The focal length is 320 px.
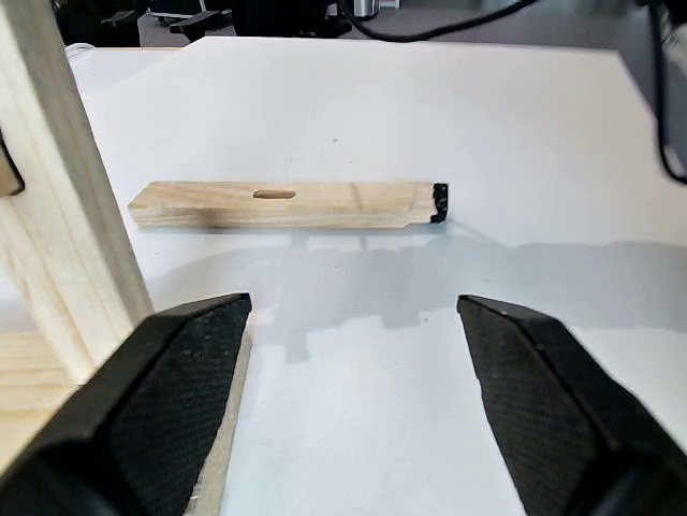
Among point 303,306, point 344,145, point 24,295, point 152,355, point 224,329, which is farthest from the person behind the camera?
point 344,145

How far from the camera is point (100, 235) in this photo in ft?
0.409

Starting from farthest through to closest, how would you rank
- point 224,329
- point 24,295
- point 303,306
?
point 303,306
point 24,295
point 224,329

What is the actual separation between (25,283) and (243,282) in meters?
0.111

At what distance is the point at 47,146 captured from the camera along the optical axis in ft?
0.337

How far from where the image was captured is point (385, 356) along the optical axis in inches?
7.42

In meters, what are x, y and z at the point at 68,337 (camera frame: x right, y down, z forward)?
(-0.129, 0.026, 0.149)

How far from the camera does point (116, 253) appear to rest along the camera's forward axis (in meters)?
0.134

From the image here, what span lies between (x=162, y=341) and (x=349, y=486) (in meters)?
0.123

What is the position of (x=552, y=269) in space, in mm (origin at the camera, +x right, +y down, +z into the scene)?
(142, -8, 229)

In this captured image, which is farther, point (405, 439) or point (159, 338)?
point (405, 439)

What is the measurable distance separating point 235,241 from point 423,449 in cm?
19.5

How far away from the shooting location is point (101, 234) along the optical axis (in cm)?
12.5

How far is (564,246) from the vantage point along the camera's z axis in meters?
0.243

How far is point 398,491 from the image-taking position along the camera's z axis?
145 millimetres

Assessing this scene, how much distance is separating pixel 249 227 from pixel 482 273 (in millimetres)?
182

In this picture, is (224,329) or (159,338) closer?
(159,338)

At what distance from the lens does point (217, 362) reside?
7.8cm

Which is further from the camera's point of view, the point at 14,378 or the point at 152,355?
the point at 14,378

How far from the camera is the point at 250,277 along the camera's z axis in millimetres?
230

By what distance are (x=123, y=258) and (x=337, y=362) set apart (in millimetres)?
116

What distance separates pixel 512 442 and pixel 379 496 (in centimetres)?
9.8

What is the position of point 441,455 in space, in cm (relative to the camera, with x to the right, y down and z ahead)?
(4.3, 8.2, 15.4)
